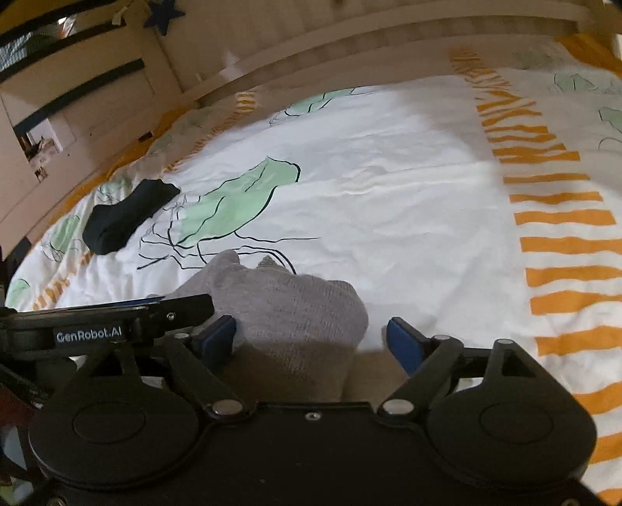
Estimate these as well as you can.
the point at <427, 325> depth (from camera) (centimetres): 15.5
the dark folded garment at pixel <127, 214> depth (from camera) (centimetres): 51.5
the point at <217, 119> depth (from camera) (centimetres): 101.6
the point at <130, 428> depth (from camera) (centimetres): 4.3
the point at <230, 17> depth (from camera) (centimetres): 87.9
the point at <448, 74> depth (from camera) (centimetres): 56.5
